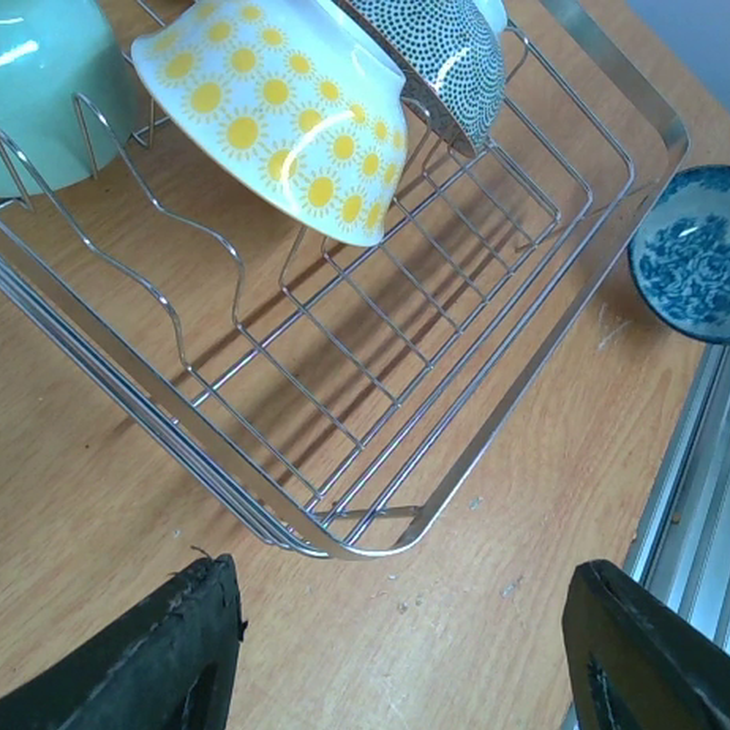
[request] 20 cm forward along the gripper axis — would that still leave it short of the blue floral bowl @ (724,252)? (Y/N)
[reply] Y
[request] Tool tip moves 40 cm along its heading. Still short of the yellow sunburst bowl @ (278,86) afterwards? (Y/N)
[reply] N
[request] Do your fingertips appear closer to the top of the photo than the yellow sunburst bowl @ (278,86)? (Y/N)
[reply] N
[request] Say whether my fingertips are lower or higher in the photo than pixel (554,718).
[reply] higher
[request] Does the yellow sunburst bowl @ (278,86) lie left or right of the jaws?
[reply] left
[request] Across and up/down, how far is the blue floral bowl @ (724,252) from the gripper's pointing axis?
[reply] 21.5 cm to the right / 3.5 cm down
